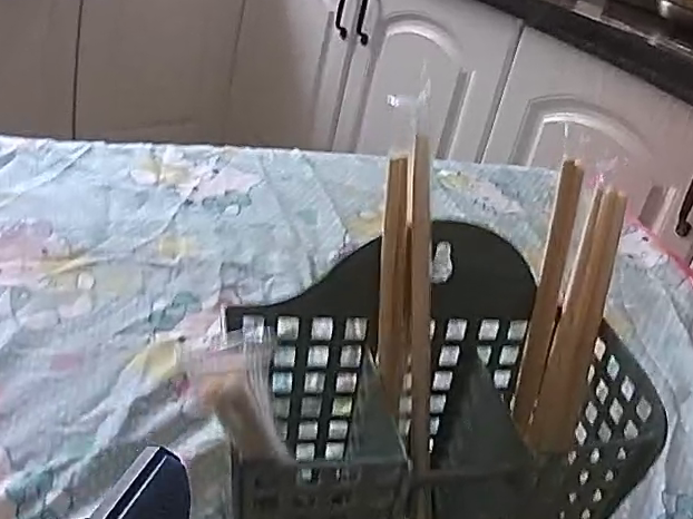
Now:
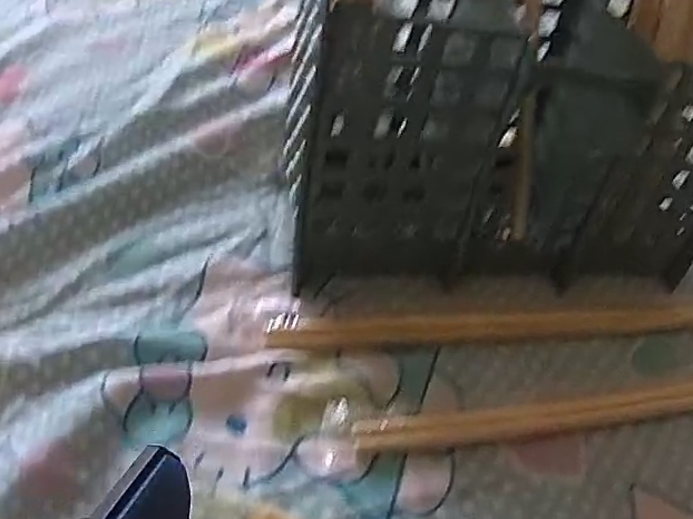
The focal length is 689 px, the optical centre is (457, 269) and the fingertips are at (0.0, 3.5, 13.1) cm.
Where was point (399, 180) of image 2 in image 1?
[323, 514]
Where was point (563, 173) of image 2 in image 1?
out of view
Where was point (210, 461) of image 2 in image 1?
out of view
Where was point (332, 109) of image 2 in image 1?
[255, 481]
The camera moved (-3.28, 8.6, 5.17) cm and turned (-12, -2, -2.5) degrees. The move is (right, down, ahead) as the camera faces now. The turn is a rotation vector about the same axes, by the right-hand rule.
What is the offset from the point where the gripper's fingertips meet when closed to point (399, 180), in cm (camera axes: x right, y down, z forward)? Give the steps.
Match in image 1: (323, 514)
Lens distortion: too large to triangulate
Estimated depth ~ 22.4 cm
Right of the camera = (x - centre x) * depth / focal length = (399 - 457) * 22.4 / 689 = -1.9 cm
Down from the camera = (y - centre y) * depth / focal length = (180 - 269) * 22.4 / 689 = -2.9 cm
From the fingertips = (right, down, depth) - fingertips = (-1.9, -2.9, 22.4) - (0.0, 3.5, 13.1) = (-1.9, -6.4, 9.3) cm
Would closing now pinch that exact spot? no
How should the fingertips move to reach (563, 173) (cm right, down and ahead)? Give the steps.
Match in image 1: out of view, so can't triangulate
Estimated depth ~ 24.2 cm
Right of the camera = (x - centre x) * depth / focal length = (563 - 457) * 24.2 / 689 = 3.7 cm
Down from the camera = (y - centre y) * depth / focal length = (173 - 269) * 24.2 / 689 = -3.4 cm
From the fingertips = (right, down, depth) - fingertips = (3.7, -3.4, 24.2) - (0.0, 3.5, 13.1) = (3.7, -6.9, 11.1) cm
Would closing now pinch that exact spot? no
